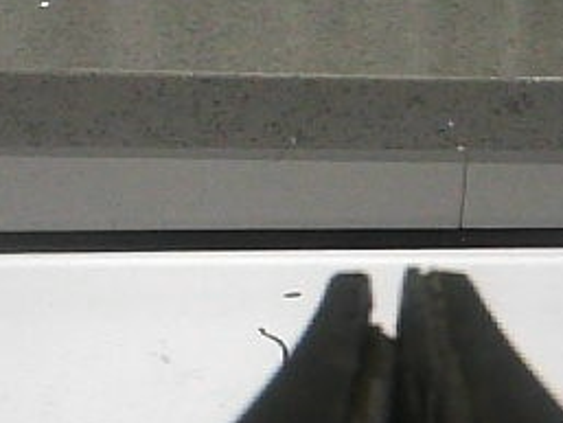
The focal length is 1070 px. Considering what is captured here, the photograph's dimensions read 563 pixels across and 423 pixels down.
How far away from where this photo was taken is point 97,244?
0.566 metres

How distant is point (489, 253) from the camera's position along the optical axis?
0.557 m

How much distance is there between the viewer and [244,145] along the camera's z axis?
535mm

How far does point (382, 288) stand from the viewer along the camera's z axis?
525 mm

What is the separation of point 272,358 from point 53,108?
0.532 ft

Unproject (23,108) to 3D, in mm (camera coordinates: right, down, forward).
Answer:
(-122, -50, 527)

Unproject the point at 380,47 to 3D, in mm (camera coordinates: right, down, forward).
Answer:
(52, -87, 561)

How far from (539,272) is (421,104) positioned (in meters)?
0.105

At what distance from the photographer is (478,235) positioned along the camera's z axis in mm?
568

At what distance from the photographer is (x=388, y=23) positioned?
599mm

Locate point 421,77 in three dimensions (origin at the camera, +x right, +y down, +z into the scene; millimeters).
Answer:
(68, -65, 518)

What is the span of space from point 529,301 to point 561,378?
0.061m

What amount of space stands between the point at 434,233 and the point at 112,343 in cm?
17.9

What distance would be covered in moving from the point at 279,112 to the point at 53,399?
0.168 meters

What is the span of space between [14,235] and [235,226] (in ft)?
0.360

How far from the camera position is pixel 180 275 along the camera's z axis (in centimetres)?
53.8

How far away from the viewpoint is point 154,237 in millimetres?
569

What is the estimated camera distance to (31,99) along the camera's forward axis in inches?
20.66
